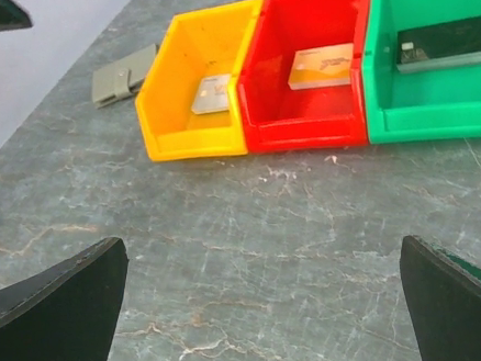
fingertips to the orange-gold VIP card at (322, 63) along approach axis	36.4 cm.
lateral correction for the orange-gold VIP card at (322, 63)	Right.
